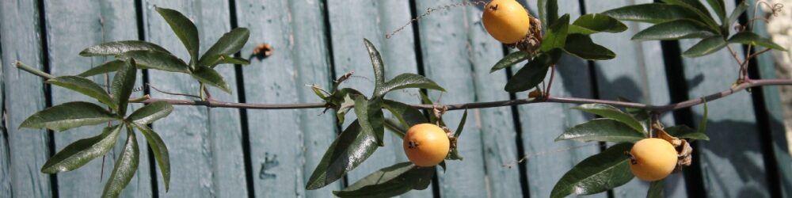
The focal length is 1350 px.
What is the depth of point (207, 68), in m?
1.292
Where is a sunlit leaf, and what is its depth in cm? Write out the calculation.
Pixel: (82, 151)
Opposite edges: (41, 172), (120, 131)
Span in the image = √((120 - 41)² + (172 - 131)²) = 89 px
Physical span ≈ 8.3 cm
Depth = focal length × physical span / span in the image = 1350 × 8.3 / 89 = 125.9 cm
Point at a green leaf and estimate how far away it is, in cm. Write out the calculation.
Pixel: (69, 116)
Opposite edges: (20, 124), (115, 115)
Span in the image = √((115 - 20)² + (124 - 115)²) = 95 px
Physical span ≈ 8.7 cm
Depth = focal length × physical span / span in the image = 1350 × 8.7 / 95 = 123.6 cm
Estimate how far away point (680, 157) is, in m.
1.320
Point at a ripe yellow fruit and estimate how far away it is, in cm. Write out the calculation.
Pixel: (653, 159)
Opposite edges: (630, 165), (676, 154)
Span in the image = √((676 - 630)² + (165 - 154)²) = 47 px
Physical span ≈ 4.5 cm
Depth = focal length × physical span / span in the image = 1350 × 4.5 / 47 = 129.3 cm
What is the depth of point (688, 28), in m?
1.544
